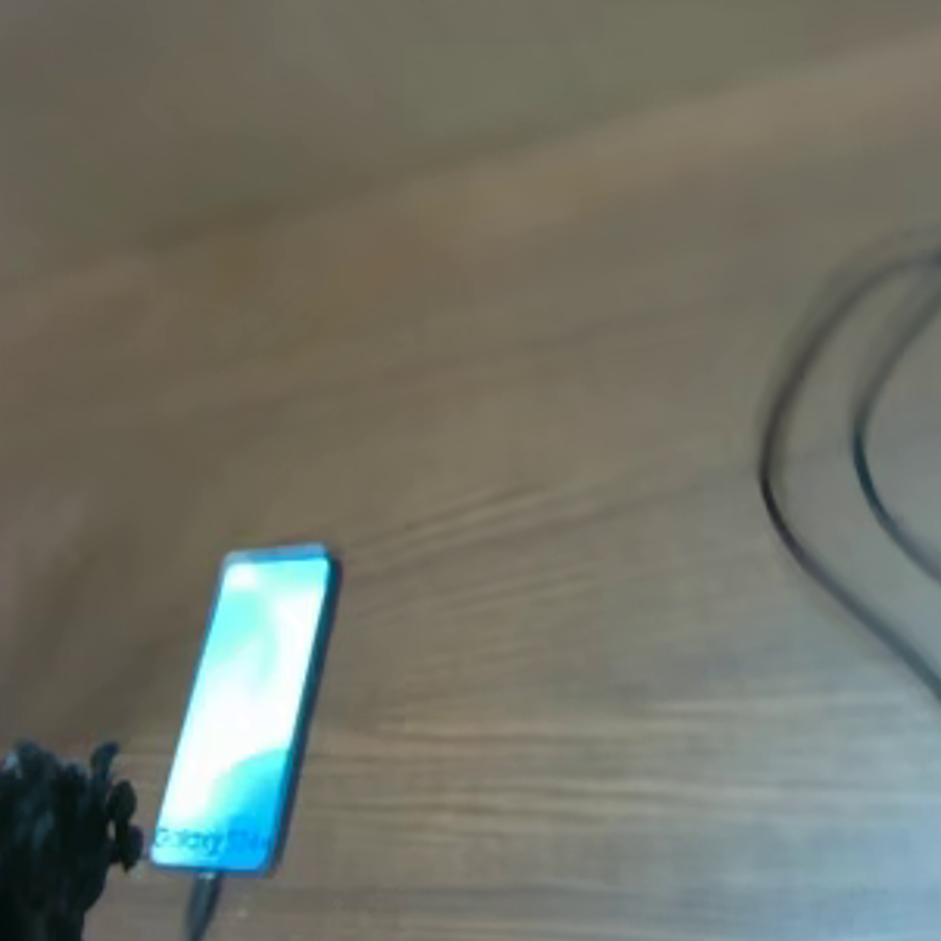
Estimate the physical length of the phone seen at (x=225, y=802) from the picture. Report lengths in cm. Approximately 16.7 centimeters
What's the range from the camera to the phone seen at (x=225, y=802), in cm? Approximately 49.3 centimeters
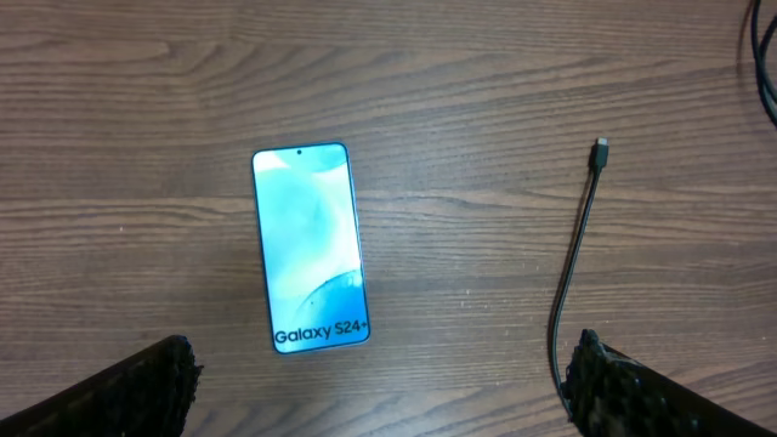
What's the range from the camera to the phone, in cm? Approximately 30.6 centimeters
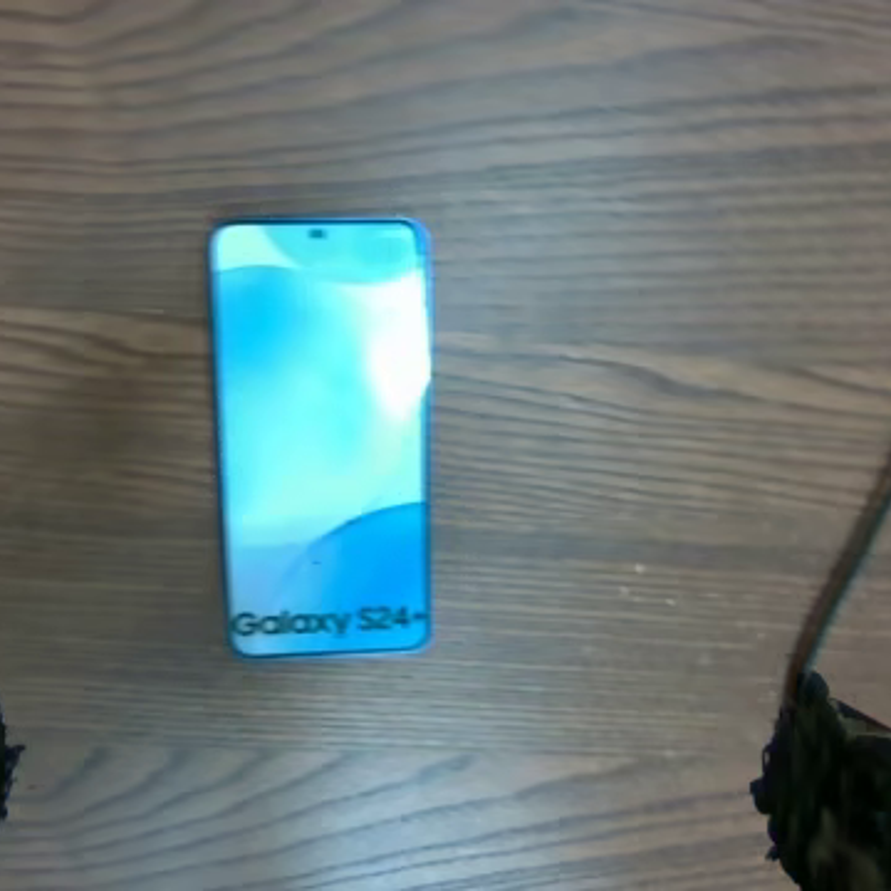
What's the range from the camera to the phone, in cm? Approximately 28.0 centimeters
